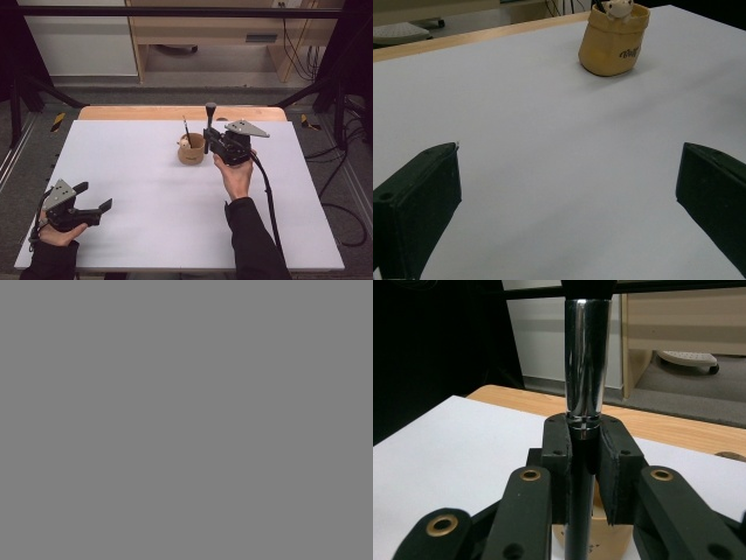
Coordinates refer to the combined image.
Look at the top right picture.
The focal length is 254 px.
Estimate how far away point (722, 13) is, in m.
0.848
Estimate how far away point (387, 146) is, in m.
0.237
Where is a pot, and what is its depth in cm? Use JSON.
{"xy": [612, 44], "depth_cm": 31.7}
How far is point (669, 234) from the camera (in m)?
0.186
